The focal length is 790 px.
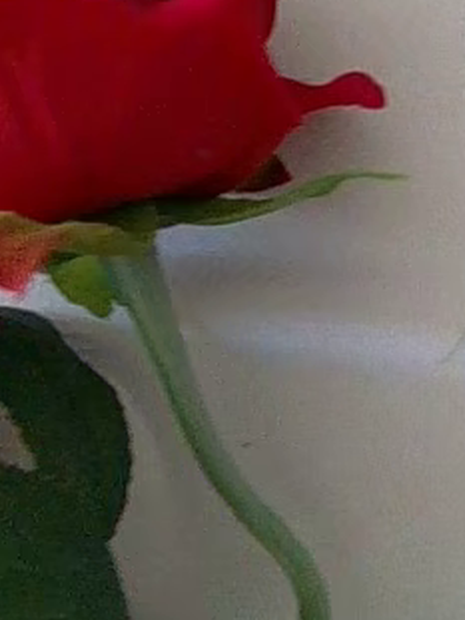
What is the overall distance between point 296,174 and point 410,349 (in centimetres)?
3.6

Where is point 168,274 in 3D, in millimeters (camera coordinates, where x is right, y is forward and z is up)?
(-11, 140, 6)

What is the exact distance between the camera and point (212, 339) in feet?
0.447

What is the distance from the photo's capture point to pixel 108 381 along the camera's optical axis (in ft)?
0.452

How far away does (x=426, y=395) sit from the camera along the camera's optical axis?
0.128 meters

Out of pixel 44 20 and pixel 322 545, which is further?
pixel 322 545

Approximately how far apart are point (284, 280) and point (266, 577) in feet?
0.164

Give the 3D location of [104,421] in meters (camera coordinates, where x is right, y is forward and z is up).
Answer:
(-0.020, 0.125, -0.018)

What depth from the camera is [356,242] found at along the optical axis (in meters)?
0.134

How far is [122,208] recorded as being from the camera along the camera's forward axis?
0.098m

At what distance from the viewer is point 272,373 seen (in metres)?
0.134

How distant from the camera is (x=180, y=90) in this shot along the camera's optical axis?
0.082 metres

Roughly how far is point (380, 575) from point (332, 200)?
2.49 inches

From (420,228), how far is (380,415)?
0.106ft

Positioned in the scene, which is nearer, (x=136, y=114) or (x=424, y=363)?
(x=136, y=114)

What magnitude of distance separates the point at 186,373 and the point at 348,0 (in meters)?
0.072

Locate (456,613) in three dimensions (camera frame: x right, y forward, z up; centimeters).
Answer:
(3.6, 12.3, -4.8)

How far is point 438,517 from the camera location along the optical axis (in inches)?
4.94

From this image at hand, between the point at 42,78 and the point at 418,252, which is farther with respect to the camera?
the point at 418,252

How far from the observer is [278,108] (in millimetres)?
90

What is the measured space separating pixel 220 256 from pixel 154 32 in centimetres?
6.5
